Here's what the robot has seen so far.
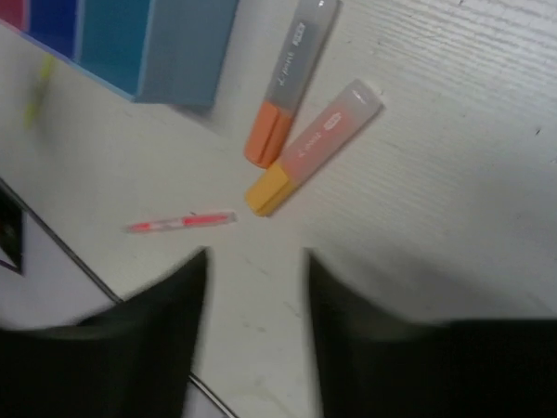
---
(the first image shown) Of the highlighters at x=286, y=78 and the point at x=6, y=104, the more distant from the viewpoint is the point at x=6, y=104.
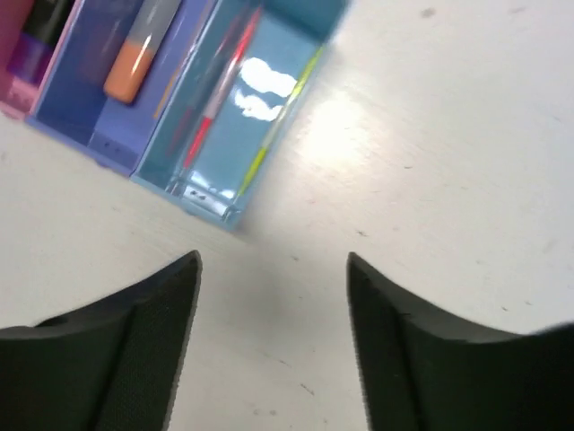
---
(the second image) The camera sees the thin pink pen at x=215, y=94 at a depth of 285 millimeters.
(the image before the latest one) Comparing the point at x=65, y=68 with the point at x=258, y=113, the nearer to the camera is the point at x=258, y=113.
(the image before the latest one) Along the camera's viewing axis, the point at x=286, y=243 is 273 millimeters out.
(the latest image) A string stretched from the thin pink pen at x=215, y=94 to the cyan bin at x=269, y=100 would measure 44 millimeters.
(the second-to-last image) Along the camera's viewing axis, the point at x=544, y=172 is 180 millimeters out.
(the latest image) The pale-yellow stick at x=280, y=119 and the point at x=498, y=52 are 187 millimeters apart.
